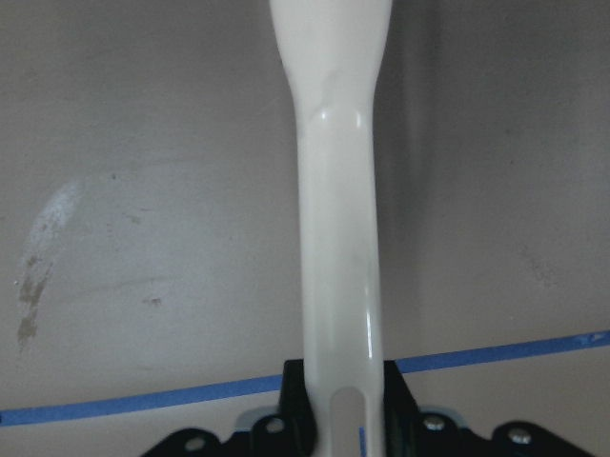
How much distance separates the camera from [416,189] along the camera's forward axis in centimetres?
23.1

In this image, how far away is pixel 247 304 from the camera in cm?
23.9

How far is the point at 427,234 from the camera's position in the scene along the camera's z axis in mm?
237

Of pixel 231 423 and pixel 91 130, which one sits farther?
pixel 231 423

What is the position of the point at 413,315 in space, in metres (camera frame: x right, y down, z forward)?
(0.059, 0.049, 0.247)

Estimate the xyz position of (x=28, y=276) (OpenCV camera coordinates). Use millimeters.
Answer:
(-144, 25, 228)

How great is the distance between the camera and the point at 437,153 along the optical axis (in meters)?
0.23

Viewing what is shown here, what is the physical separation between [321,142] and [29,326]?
202mm

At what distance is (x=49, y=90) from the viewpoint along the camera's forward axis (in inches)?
8.20

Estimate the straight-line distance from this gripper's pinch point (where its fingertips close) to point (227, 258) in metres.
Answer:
0.10

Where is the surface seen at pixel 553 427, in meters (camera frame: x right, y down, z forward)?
(0.151, 0.122, 0.270)

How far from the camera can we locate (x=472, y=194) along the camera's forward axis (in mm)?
233

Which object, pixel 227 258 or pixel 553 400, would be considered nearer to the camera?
pixel 227 258

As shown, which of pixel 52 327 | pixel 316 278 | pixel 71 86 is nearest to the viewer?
pixel 316 278

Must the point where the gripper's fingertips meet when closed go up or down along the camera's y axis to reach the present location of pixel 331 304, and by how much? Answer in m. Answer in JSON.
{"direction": "up", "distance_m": 0.037}

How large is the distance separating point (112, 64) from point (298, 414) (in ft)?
0.58

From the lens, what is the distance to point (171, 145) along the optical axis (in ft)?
0.71

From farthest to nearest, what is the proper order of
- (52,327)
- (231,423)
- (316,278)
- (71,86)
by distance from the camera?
(231,423)
(52,327)
(71,86)
(316,278)

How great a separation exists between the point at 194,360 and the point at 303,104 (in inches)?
6.75

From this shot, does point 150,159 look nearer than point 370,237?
No

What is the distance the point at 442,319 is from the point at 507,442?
14.9 centimetres

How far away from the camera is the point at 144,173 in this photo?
220mm

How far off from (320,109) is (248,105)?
10.1cm

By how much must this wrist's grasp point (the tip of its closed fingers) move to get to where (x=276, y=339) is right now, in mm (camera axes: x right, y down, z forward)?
(-28, 4, 85)

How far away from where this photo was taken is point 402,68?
216 millimetres

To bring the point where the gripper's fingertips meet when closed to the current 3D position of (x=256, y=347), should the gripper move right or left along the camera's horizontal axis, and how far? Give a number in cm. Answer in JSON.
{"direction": "left", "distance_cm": 3.9}

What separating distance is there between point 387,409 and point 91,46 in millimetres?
200
